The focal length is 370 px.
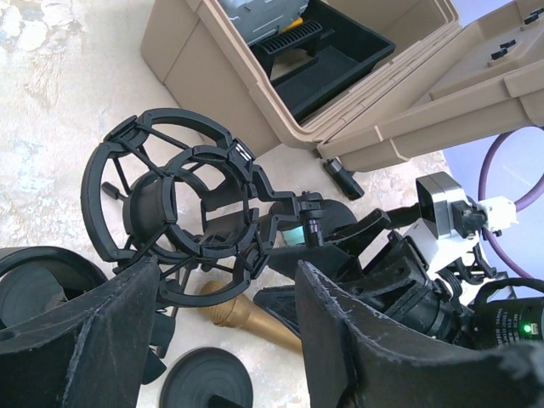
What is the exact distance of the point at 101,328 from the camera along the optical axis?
82 millimetres

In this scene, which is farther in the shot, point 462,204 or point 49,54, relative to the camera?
point 49,54

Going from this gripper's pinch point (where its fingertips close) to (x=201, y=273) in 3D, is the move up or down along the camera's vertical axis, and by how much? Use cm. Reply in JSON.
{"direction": "down", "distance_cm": 5.8}

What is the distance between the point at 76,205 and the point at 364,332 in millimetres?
379

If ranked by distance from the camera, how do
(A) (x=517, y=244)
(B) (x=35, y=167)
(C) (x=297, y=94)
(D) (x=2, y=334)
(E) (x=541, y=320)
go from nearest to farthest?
(D) (x=2, y=334) < (E) (x=541, y=320) < (B) (x=35, y=167) < (C) (x=297, y=94) < (A) (x=517, y=244)

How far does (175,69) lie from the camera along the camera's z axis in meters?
0.427

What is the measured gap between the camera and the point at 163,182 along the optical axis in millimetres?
161

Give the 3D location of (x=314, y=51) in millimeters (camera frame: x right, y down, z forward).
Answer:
(63, -228, 553)

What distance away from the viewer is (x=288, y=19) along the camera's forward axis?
54.0 cm

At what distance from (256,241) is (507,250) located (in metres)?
0.792

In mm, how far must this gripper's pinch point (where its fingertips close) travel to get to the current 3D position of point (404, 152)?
204

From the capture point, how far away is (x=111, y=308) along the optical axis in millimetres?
90

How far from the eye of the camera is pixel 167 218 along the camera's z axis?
0.515ft

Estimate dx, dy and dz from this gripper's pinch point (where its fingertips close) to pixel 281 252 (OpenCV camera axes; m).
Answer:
(0.027, 0.020, 0.198)

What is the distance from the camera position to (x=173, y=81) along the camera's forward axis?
0.444m

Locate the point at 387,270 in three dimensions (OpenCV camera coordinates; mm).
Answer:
(85, 49, 275)

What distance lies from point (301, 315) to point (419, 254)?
197 millimetres

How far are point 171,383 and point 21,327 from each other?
0.349 m

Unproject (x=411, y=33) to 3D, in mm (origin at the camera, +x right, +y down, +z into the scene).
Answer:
(236, -289, 634)

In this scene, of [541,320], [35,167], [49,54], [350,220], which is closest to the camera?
[541,320]

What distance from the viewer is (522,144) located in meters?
0.729

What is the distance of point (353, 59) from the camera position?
1.935ft

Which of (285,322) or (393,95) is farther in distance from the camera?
(393,95)

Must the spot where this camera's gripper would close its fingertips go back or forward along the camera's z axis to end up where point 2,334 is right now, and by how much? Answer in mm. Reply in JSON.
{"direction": "back", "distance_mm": 77}

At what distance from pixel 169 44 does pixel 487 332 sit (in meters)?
0.413

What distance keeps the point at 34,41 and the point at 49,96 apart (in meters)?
0.069

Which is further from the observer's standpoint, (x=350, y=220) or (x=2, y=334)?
(x=350, y=220)
